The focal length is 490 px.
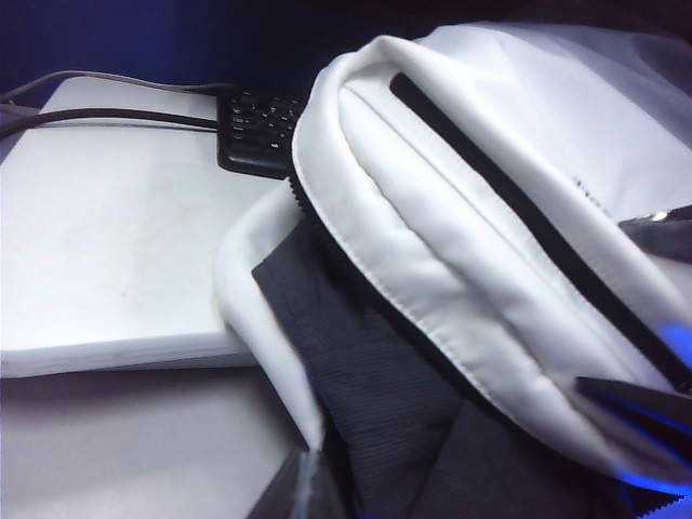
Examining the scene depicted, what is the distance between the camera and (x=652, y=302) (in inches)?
7.28

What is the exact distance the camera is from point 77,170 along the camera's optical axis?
0.352m

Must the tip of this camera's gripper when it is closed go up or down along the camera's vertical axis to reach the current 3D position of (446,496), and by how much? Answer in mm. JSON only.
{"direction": "down", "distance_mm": 55}

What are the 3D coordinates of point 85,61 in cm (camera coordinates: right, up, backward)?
(-29.5, 21.9, -54.0)

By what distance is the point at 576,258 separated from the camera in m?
0.196

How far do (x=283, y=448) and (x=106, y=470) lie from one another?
8.5 centimetres

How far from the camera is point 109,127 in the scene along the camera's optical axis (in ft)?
1.393

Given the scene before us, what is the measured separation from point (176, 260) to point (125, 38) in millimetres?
373

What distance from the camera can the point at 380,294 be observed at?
0.214m

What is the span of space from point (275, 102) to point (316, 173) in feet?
1.073

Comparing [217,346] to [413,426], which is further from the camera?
[217,346]

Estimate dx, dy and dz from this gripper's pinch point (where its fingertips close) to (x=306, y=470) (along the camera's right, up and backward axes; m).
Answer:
(0.001, 0.002, 0.011)

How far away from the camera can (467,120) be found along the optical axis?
207mm

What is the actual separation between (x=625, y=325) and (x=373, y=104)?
137 millimetres

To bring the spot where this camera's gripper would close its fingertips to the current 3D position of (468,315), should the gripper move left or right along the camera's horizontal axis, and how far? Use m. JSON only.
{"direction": "right", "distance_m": 0.056}

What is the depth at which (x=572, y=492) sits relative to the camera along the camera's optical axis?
20.5 cm

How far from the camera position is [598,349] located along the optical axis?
18.8 cm

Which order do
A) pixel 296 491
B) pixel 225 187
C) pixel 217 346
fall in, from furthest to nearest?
pixel 225 187, pixel 217 346, pixel 296 491

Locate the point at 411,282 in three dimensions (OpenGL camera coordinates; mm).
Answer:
(24, -9, -206)

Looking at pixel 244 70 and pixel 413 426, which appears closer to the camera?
pixel 413 426

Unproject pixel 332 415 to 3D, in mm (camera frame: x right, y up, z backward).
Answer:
(-10, -66, -209)

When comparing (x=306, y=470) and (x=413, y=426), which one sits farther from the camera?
(x=413, y=426)

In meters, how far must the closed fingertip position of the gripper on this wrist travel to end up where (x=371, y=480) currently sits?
0.116

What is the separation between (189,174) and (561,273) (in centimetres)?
29.7

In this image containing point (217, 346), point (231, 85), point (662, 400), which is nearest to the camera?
point (662, 400)

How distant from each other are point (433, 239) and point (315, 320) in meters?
0.066

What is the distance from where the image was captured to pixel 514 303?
19.3 cm
